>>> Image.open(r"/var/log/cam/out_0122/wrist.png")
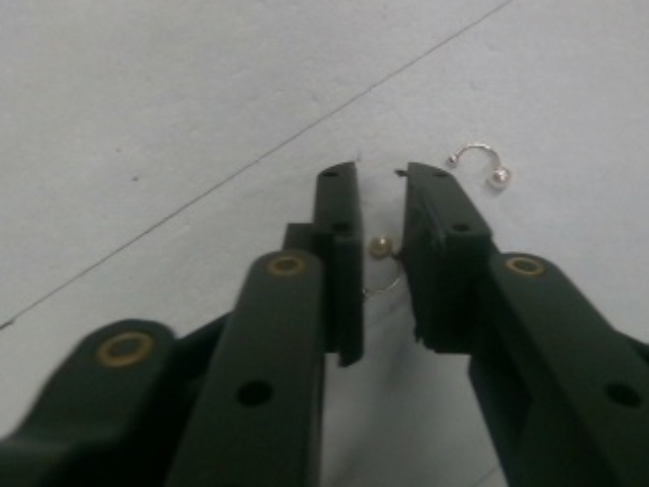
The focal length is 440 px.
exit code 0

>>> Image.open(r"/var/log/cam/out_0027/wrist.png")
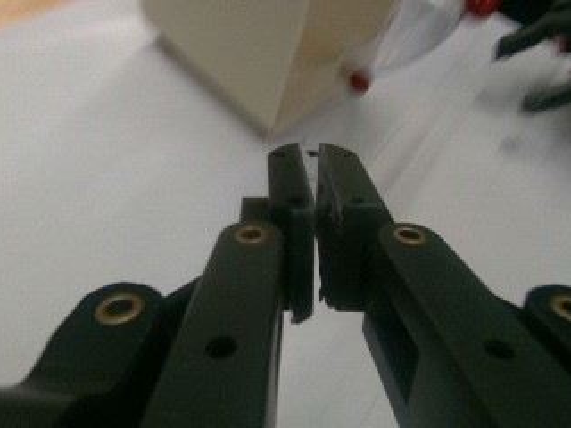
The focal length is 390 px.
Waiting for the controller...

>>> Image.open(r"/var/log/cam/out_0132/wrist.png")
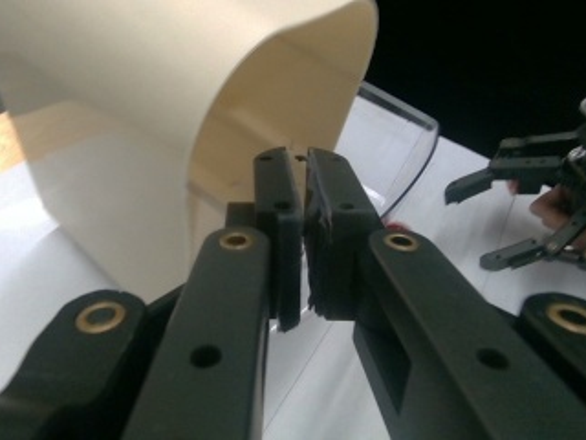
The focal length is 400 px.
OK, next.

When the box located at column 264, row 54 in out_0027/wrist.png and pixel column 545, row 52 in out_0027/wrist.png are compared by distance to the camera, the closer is the box located at column 264, row 54 in out_0027/wrist.png.
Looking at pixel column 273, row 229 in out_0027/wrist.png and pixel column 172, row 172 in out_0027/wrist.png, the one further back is pixel column 172, row 172 in out_0027/wrist.png.
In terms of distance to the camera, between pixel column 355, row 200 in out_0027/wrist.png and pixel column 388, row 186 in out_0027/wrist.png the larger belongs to pixel column 388, row 186 in out_0027/wrist.png.
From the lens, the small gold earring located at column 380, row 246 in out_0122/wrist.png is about 10.7 centimetres away.
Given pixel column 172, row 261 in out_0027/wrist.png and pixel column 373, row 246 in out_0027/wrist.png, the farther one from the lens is pixel column 172, row 261 in out_0027/wrist.png.
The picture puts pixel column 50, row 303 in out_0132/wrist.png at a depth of 26.6 centimetres.
